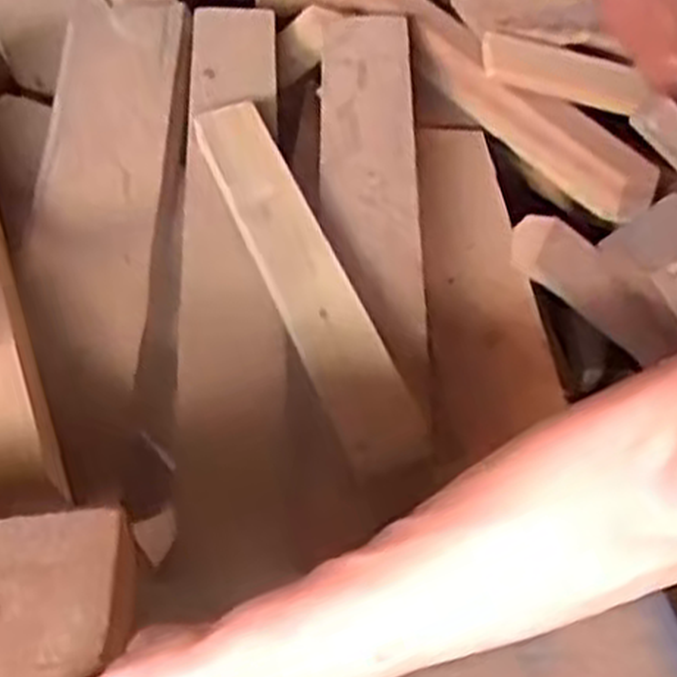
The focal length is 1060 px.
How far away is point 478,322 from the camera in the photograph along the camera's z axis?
1.350m

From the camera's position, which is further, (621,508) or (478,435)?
(478,435)

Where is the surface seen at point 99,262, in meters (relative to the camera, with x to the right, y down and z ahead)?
(-0.281, -0.089, 1.241)

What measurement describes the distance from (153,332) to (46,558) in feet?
1.855

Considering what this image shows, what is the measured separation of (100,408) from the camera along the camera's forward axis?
115.7 cm

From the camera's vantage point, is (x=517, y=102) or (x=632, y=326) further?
(x=632, y=326)

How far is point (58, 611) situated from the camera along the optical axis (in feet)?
2.107

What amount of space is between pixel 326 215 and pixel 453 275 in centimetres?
19.2

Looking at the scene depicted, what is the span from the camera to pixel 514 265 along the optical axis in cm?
136.8

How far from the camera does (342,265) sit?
1237mm

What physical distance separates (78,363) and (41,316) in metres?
0.068

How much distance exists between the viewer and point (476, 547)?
464 millimetres

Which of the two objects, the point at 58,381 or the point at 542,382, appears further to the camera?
the point at 542,382

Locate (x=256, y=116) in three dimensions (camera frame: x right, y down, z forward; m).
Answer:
(-0.109, -0.290, 1.409)

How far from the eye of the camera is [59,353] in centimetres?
116.3

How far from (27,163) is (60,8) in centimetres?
49.3

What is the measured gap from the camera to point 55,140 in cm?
133.3

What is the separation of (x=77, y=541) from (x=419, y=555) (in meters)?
0.301

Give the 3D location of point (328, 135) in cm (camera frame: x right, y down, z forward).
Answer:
(-1.4, -26.4, 140.7)

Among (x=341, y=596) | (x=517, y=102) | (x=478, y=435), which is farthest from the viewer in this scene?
(x=517, y=102)

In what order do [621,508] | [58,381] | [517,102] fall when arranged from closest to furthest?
[621,508] → [58,381] → [517,102]

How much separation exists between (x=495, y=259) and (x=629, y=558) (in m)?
0.965

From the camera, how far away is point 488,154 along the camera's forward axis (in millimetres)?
1471
